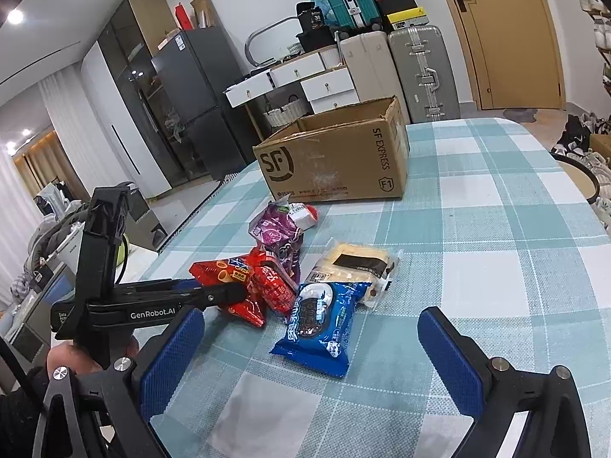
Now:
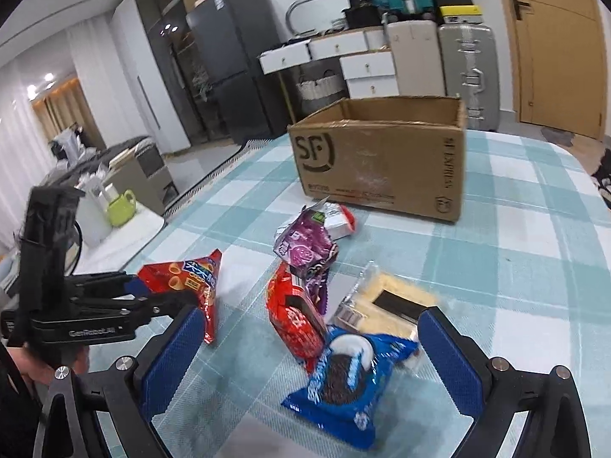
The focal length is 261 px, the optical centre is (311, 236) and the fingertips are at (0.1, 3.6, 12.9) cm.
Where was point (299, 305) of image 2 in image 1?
[272, 266]
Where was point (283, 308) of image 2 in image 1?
[259, 267]
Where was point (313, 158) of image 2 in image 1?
[277, 170]
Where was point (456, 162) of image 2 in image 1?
[387, 146]
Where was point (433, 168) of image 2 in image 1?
[370, 155]
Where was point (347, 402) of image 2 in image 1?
[319, 333]
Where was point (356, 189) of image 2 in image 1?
[315, 188]
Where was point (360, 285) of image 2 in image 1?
[323, 255]
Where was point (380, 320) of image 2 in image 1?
[340, 274]
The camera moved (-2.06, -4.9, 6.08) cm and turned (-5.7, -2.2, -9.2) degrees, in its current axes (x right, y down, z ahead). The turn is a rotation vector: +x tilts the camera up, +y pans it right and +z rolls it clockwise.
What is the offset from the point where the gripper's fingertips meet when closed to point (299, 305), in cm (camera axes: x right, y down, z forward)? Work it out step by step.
Match in image 1: (272, 266)
Lens distortion: small
Without the rotation = (272, 266) rotated by (5.7, 2.2, 9.2) degrees = (280, 234)
Disparity in y = 234 - 305 = -71 px
Pixels from centre = 234 - 236 = -2 px
Depth = (focal length · move down - pixels from centre · move ahead) / disparity = (261 · (-4.9) - (-2) · 6.08) / (-71) = (-1278.9 - (-12.16)) / (-71) = -1266.74 / (-71) = 17.8 cm
Right of the camera ≈ -0.8 cm
Down from the camera ≈ 4.9 cm
From the fingertips = (right, down, depth) - fingertips = (-0.8, 4.9, 17.8) - (0.1, 3.6, 12.9) = (-0.9, 1.3, 4.9) cm
Is that point where the fingertips would close? no
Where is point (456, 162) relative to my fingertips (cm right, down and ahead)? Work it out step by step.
Match in image 1: (387, 146)
Lens distortion: too large to triangulate
Depth by eye ≈ 22.3 cm
Right of the camera ≈ 14.5 cm
Down from the camera ≈ -7.3 cm
From the fingertips = (right, down, depth) - fingertips = (14.5, -7.3, 22.3) - (0.1, 3.6, 12.9) = (14.4, -10.9, 9.4) cm
Is that point where the fingertips would close? no
